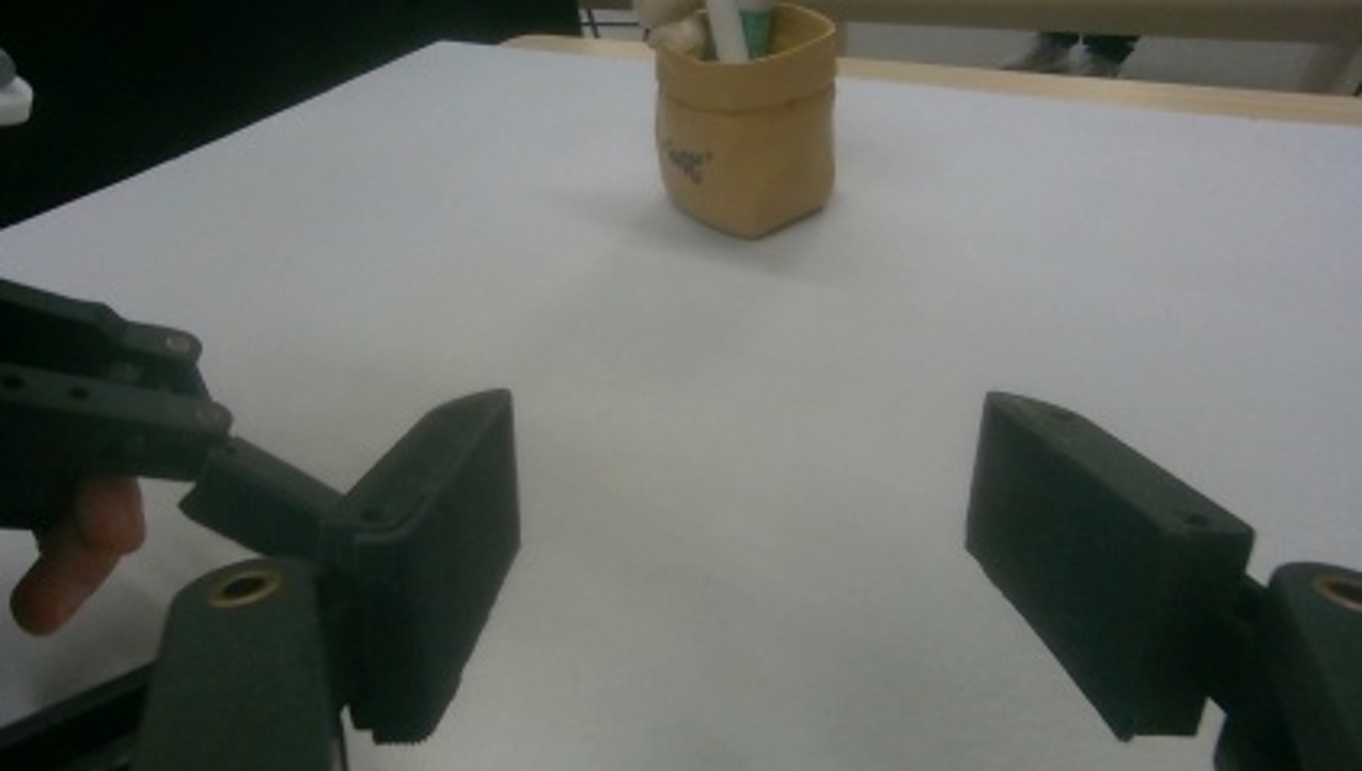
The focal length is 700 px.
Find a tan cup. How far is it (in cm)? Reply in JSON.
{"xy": [746, 114], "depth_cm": 27.2}
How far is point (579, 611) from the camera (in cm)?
18.5
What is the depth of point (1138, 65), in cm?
193.1
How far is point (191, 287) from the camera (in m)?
0.339
